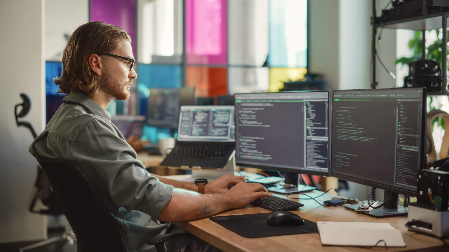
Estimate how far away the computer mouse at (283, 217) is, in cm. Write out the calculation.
Edges: (267, 220), (304, 220)
Real size: about 12.2 cm
Size in the image = 304 - 267 = 37 px
Focal length: about 360 px
Depth = focal length * real size / size in the image = 360 * 12.2 / 37 = 118.7 cm
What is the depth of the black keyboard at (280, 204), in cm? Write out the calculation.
Edges: (250, 203), (303, 205)
Real size: about 21.4 cm
Size in the image = sqrt((303 - 250)^2 + (205 - 203)^2) = 53 px
Depth = focal length * real size / size in the image = 360 * 21.4 / 53 = 145.4 cm
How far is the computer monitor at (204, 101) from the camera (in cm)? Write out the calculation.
Edges: (196, 101), (213, 101)
Real size: about 14.4 cm
Size in the image = 213 - 196 = 17 px
Depth = focal length * real size / size in the image = 360 * 14.4 / 17 = 304.9 cm
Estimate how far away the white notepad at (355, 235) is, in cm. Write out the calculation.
Edges: (319, 233), (401, 235)
Real size: about 23.9 cm
Size in the image = sqrt((401 - 319)^2 + (235 - 233)^2) = 82 px
Depth = focal length * real size / size in the image = 360 * 23.9 / 82 = 104.9 cm
